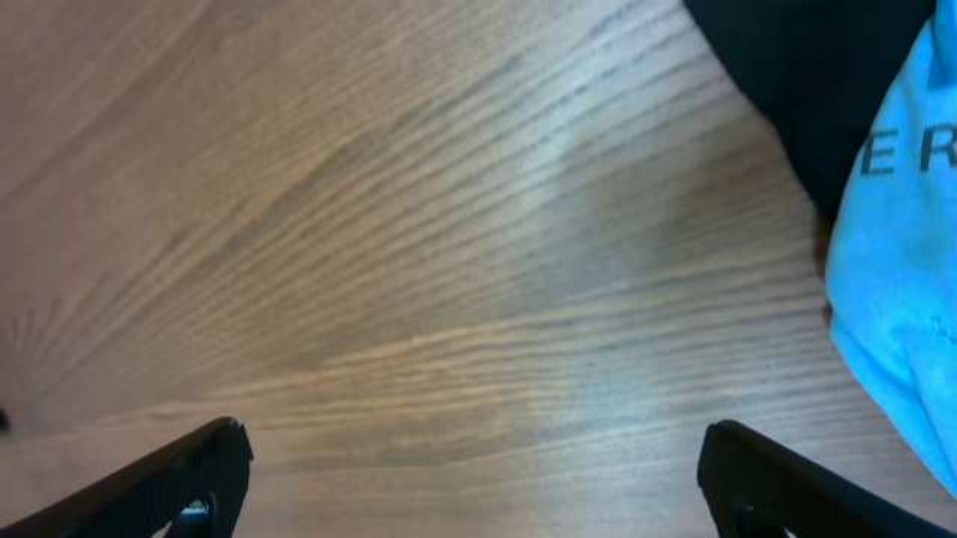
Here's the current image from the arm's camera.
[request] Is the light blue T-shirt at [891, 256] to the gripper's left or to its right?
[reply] Right!
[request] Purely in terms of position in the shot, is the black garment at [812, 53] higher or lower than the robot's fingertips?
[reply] The black garment at [812, 53] is higher in the shot.
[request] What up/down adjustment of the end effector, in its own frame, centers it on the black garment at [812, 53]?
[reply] The gripper should go 0.069 meters up.
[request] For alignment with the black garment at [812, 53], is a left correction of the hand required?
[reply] No
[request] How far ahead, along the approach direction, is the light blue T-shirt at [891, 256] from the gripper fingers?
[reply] 0.091 meters more.
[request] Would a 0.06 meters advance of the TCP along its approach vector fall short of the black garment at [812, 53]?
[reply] Yes
